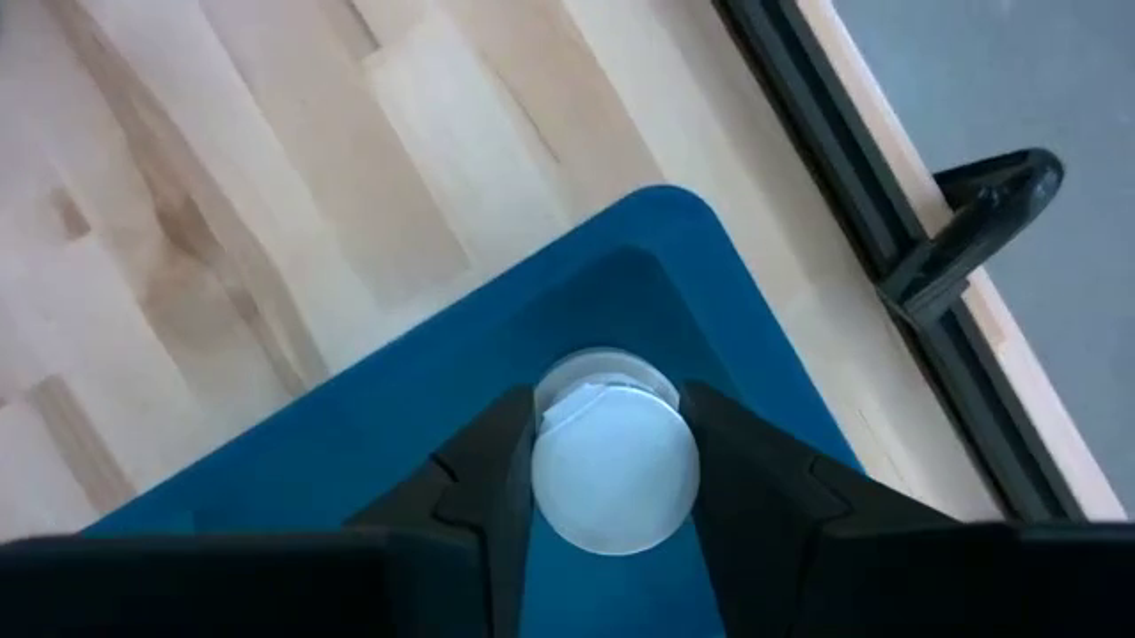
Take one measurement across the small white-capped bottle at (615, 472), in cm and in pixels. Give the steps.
True span ≈ 3.7 cm
Edge pixels: (615, 350), (615, 555)
Span in the image = 555 − 350 = 205 px
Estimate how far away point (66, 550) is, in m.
0.03
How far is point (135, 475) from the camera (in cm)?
24.5
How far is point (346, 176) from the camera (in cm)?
24.0
